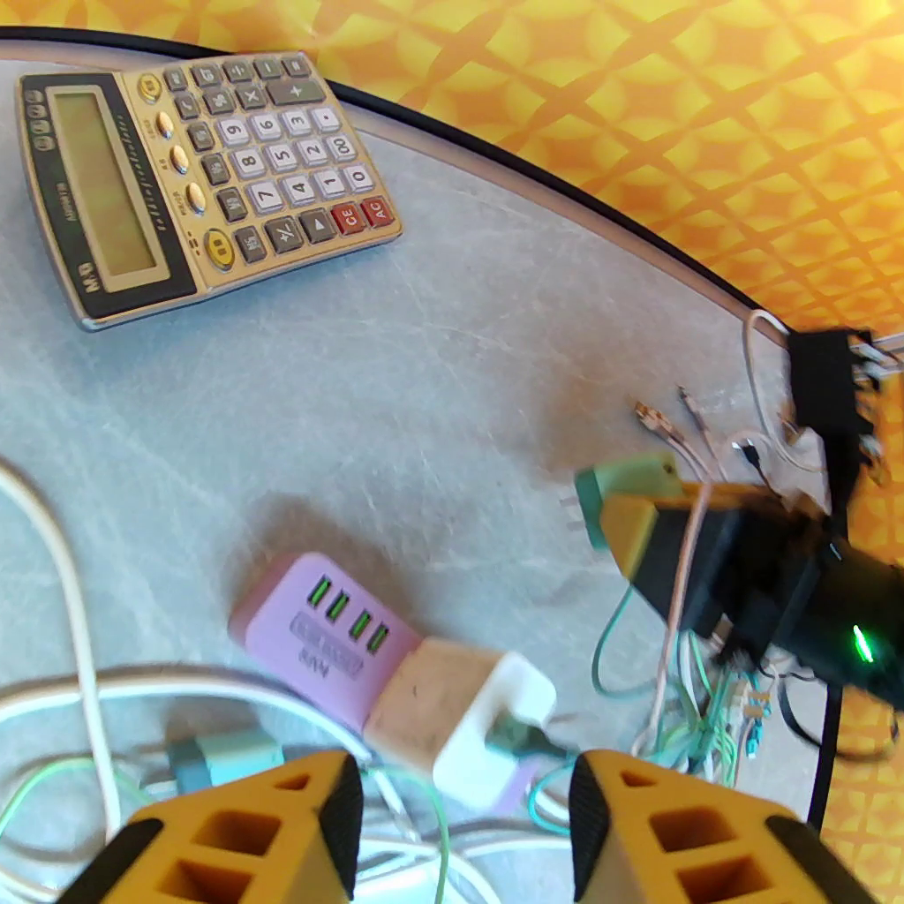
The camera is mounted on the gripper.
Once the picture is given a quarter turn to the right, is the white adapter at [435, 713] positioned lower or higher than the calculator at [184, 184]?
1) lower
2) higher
1) lower
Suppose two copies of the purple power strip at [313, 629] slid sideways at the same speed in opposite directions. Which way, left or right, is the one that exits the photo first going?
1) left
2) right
1) left
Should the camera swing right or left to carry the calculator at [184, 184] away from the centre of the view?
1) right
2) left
1) right
